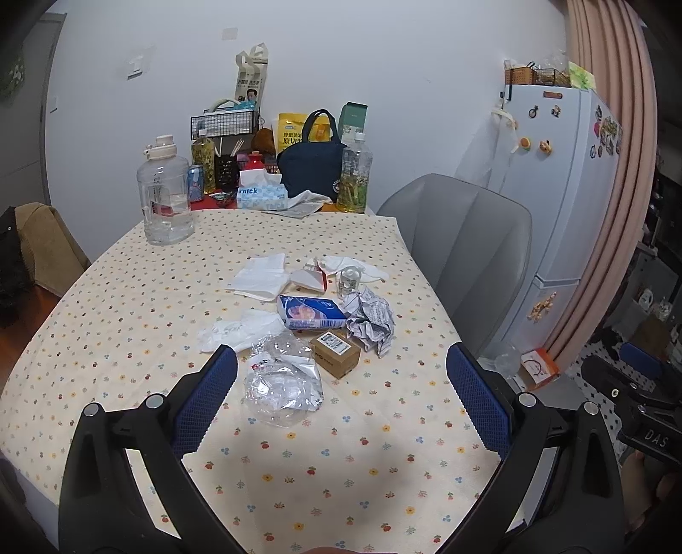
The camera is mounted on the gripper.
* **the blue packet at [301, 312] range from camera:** 29.3 cm
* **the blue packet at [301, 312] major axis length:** 7.9 cm
